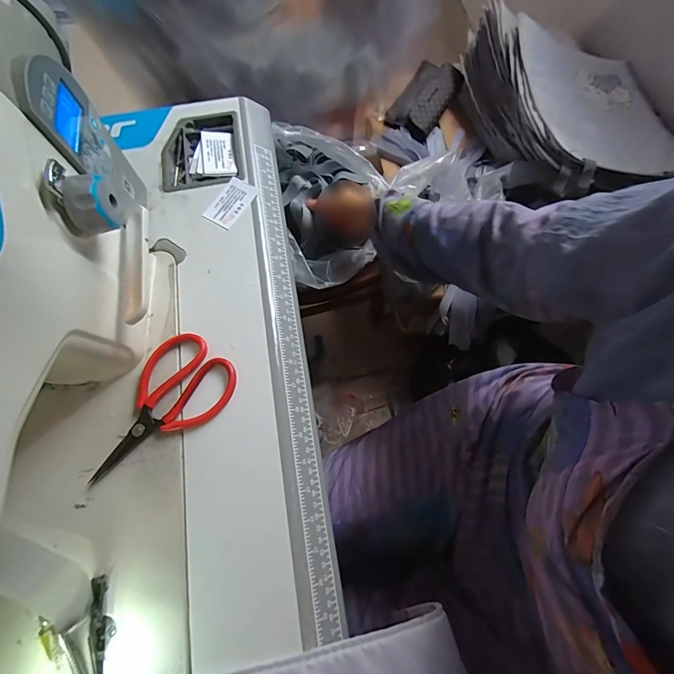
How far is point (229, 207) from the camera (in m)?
0.429
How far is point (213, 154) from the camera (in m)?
0.452
